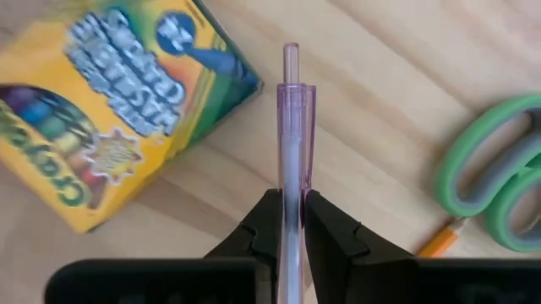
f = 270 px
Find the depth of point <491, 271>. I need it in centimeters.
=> about 3.5 cm
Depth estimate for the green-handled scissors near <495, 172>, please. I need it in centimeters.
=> about 13.7 cm
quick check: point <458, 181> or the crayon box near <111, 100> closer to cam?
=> the crayon box near <111, 100>
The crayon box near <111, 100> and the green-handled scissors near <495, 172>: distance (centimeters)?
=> about 18.2 cm
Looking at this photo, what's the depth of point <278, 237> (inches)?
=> about 2.8 in
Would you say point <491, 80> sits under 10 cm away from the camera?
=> no
